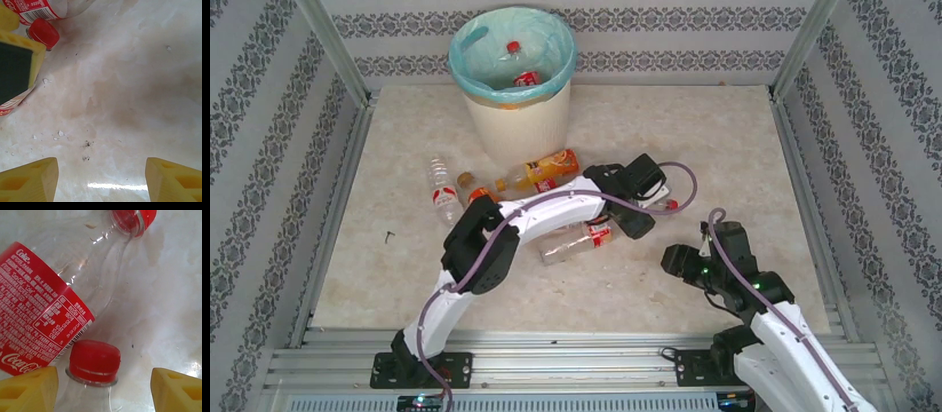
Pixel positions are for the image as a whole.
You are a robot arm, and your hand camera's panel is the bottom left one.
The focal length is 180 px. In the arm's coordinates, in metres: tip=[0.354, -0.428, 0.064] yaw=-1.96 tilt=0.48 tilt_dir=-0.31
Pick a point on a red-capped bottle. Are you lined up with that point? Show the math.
Red-capped bottle: at (94, 361)
Spot straight below the gripper: (104, 375)
Error right in the picture ≈ -0.005 m
Error up in the picture ≈ 0.008 m
Picture right, in the arm's axes = (cos(yaw), sin(yaw)) = (cos(-1.96), sin(-1.96)) = (-0.379, -0.925)
Picture up, in the arm's axes = (-sin(yaw), cos(yaw)) = (0.925, -0.379)
Move = error right × picture right + error up × picture up = -0.005 × (-0.379, -0.925) + 0.008 × (0.925, -0.379) = (0.009, 0.002) m
Target = tip + move = (0.354, -0.428) + (0.009, 0.002) = (0.363, -0.426) m
Length of the move = √(0.009² + 0.002²) = 0.009 m
Lined up (within 0.02 m)? 0.009 < 0.02, so yes
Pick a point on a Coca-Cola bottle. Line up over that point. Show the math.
Coca-Cola bottle: at (20, 318)
Spot straight below the gripper: (104, 375)
Error right in the picture ≈ -0.034 m
Error up in the picture ≈ 0.030 m
Picture right, in the arm's axes = (cos(yaw), sin(yaw)) = (cos(-1.96), sin(-1.96)) = (-0.379, -0.925)
Picture up, in the arm's axes = (-sin(yaw), cos(yaw)) = (0.925, -0.379)
Move = error right × picture right + error up × picture up = -0.034 × (-0.379, -0.925) + 0.030 × (0.925, -0.379) = (0.041, 0.020) m
Target = tip + move = (0.354, -0.428) + (0.041, 0.020) = (0.395, -0.408) m
Length of the move = √(0.041² + 0.020²) = 0.046 m
Already lined up (within 0.02 m)? 0.046 ≥ 0.02, so no
